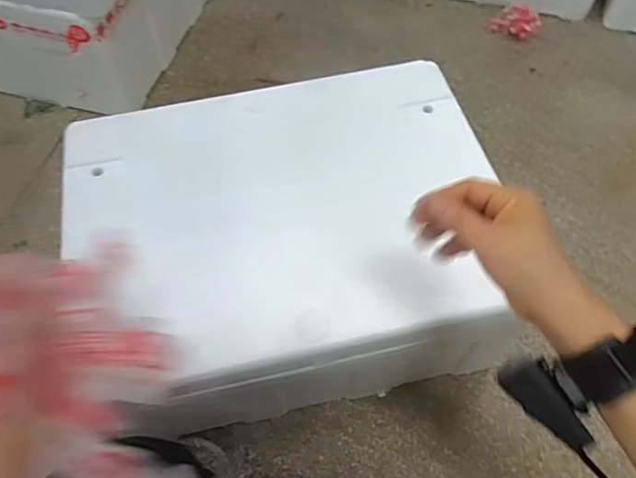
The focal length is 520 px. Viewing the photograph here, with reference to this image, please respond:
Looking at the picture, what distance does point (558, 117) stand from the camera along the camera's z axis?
3.624ft

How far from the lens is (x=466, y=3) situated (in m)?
1.31

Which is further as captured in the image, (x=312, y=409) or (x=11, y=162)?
(x=11, y=162)

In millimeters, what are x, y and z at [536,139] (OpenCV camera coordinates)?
(444, -202, 1068)

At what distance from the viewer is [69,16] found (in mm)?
879

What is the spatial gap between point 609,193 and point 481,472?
59.1 cm

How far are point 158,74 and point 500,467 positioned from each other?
102.6 cm

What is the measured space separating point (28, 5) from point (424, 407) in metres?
0.95

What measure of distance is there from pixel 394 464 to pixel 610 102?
0.89 meters

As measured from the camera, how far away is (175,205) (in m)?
0.73

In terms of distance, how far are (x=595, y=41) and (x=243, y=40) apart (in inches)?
32.97

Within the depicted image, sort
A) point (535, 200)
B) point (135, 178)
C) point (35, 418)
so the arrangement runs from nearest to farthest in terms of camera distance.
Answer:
point (35, 418), point (535, 200), point (135, 178)

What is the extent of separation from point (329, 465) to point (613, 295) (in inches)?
21.83

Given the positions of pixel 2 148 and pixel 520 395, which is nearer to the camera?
pixel 520 395

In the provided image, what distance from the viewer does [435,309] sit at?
582 mm

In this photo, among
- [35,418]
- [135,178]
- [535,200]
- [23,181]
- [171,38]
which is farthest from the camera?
[171,38]

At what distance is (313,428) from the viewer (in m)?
0.78

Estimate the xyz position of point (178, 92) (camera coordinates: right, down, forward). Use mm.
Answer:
(-320, -335, 1183)

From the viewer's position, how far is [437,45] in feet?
4.10

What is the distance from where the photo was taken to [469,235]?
36.8 cm

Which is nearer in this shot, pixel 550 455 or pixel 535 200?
pixel 535 200

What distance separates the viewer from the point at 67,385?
0.998 ft

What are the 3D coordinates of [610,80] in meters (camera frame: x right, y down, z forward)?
(0.642, -0.349, 1.157)
